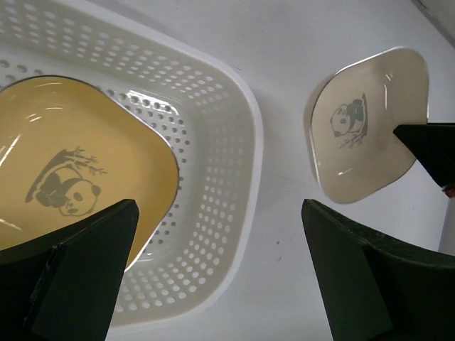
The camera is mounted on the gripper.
fingertip distance (the orange-yellow plate at (x=64, y=178)) - 0.148 m
end effector tip to the cream plate at (x=366, y=128) distance - 0.244 m
